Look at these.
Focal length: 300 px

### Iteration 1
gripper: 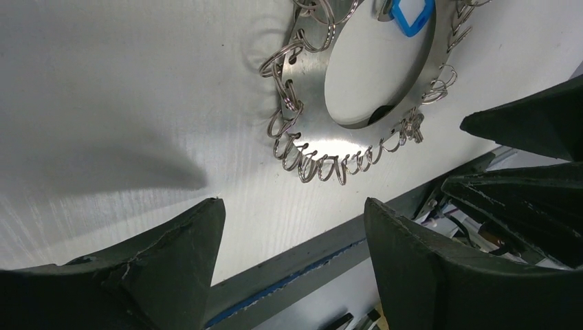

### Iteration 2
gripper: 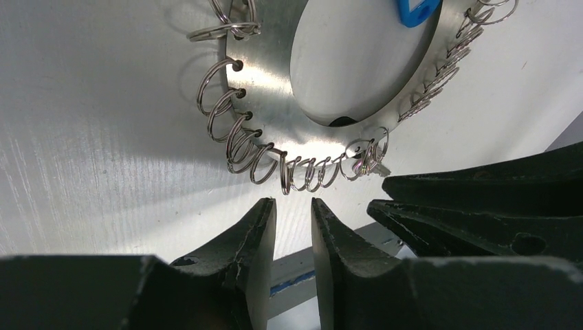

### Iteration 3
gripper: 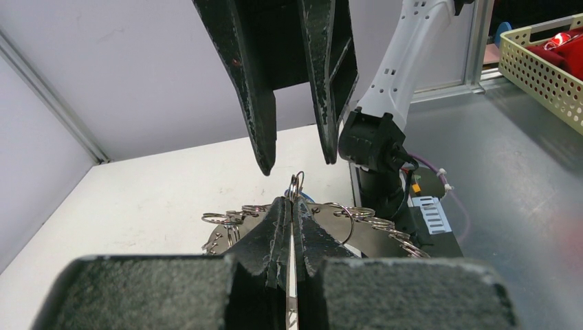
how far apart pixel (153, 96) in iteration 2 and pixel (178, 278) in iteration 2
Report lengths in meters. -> As the crow flies, pixel (153, 96) in iteration 2 to pixel (178, 278) in iteration 2 is 0.084 m.
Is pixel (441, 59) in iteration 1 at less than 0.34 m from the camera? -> Yes.
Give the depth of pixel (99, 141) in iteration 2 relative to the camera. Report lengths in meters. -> From the lens, pixel (99, 141) in iteration 2 is about 0.100 m away.
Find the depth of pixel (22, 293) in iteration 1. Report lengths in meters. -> Pixel (22, 293) in iteration 1 lies at roughly 0.044 m from the camera.
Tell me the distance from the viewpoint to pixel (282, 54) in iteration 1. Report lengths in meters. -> Pixel (282, 54) in iteration 1 is at a depth of 0.132 m.
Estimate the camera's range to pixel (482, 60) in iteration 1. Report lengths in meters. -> The distance from the camera to pixel (482, 60) in iteration 1 is 0.270 m.
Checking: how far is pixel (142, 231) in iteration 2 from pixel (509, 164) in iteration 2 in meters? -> Straight-line distance, pixel (142, 231) in iteration 2 to pixel (509, 164) in iteration 2: 0.167 m.
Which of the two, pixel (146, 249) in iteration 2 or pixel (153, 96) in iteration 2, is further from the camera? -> Seen from the camera, of pixel (146, 249) in iteration 2 and pixel (153, 96) in iteration 2 the further one is pixel (146, 249) in iteration 2.
